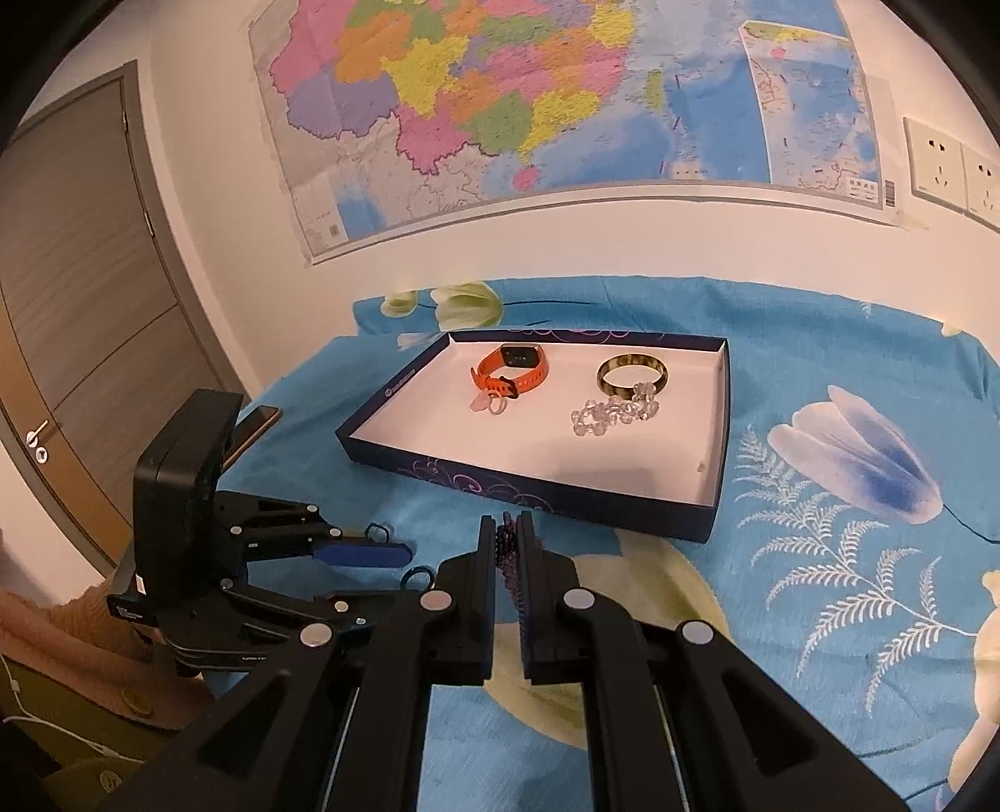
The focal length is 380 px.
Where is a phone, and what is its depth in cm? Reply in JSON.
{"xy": [262, 418], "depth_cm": 44.2}
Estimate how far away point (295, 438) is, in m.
0.391
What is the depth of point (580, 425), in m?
0.285
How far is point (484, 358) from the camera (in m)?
0.372
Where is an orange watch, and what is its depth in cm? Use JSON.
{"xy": [519, 356], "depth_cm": 36.9}
